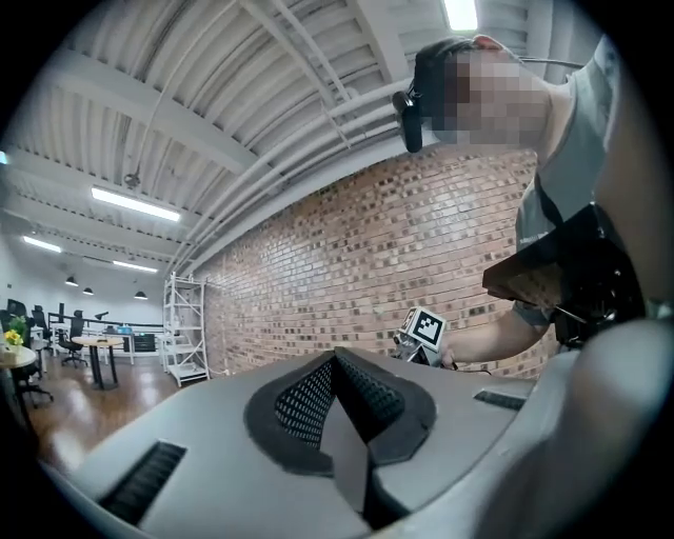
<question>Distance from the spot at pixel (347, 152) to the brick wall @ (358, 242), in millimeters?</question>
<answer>Approximately 1063 millimeters.</answer>
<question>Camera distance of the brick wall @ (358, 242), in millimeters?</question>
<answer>It's about 1238 millimeters away.</answer>
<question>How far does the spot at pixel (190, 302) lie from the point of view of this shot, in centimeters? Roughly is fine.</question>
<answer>Somewhere near 285 centimeters.</answer>
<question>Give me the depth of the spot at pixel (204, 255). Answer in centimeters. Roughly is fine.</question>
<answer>Somewhere near 295 centimeters.</answer>
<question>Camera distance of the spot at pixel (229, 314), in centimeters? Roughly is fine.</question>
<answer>It's 201 centimeters away.</answer>
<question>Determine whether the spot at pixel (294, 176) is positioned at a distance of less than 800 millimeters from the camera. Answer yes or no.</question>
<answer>No</answer>
